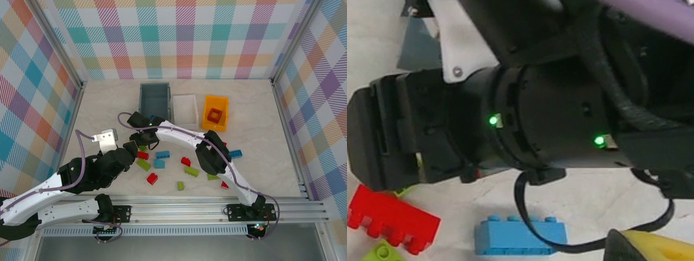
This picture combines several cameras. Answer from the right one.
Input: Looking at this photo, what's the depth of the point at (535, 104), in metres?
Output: approx. 0.205 m
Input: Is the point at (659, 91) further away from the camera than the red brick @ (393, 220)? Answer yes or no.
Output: no
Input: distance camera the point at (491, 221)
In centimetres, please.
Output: approx. 35.8 cm
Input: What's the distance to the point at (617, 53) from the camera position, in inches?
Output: approx. 6.3 in
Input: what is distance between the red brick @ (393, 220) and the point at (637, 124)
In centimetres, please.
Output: approx. 21.9 cm
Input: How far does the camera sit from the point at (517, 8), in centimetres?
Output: approx. 16.7 cm
